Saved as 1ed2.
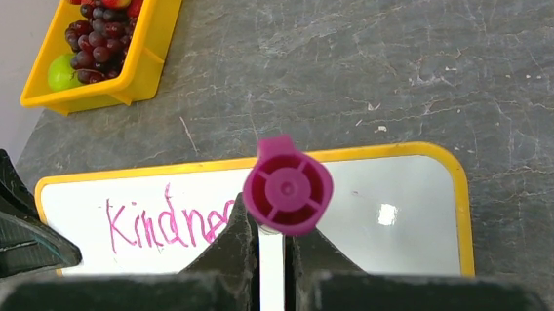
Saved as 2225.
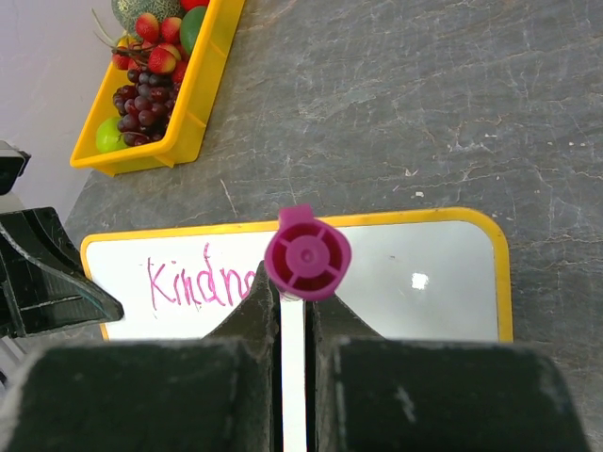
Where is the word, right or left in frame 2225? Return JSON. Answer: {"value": "left"}
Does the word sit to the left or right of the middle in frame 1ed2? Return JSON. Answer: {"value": "left"}
